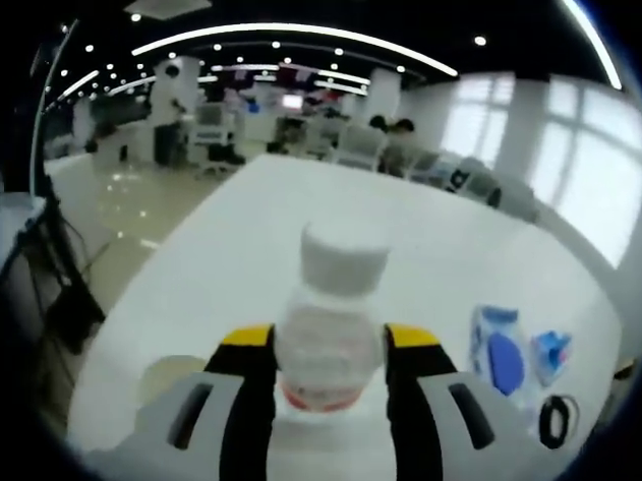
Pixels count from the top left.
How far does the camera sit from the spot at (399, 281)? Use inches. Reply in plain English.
The z-distance from the camera to the spot at (399, 281) is 12.8 in.

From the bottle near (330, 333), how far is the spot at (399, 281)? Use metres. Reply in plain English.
From the bottle near (330, 333) to the spot at (399, 281) it is 0.277 m.

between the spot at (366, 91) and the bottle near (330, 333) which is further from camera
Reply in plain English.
Of the spot at (366, 91) and the bottle near (330, 333), the more distant from the viewpoint is the spot at (366, 91).

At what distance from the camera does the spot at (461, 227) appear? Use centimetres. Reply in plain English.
The depth of the spot at (461, 227) is 58.9 cm.

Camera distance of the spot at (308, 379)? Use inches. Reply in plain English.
The depth of the spot at (308, 379) is 3.4 in.

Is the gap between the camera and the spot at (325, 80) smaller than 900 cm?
yes

